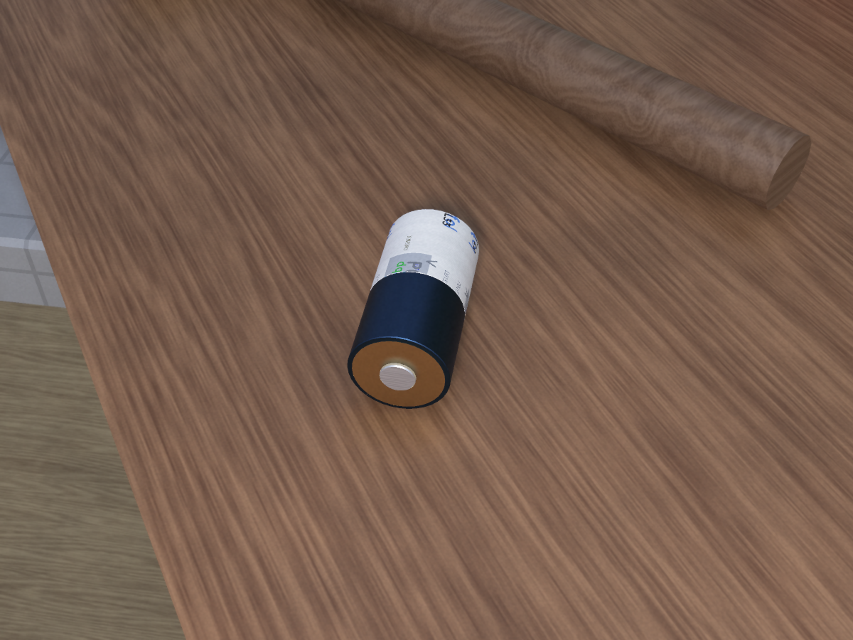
<question>How far from the camera would you say the battery at column 415, row 311 is? (in centimeters) Roughly is fine. Leave out the unit.</question>
<answer>25</answer>
<question>How far from the camera would you say the spot at pixel column 398, row 633 is? (in centimeters) Roughly is fine. Leave out the unit.</question>
<answer>21</answer>
<question>Which is the more faraway one, the spot at pixel column 664, row 87 or the spot at pixel column 657, row 431?</question>
<answer>spot at pixel column 664, row 87</answer>
<question>What's the depth of the spot at pixel column 401, row 374 in this frame? (in centimeters) Roughly is fine. Leave out the unit.</question>
<answer>25</answer>
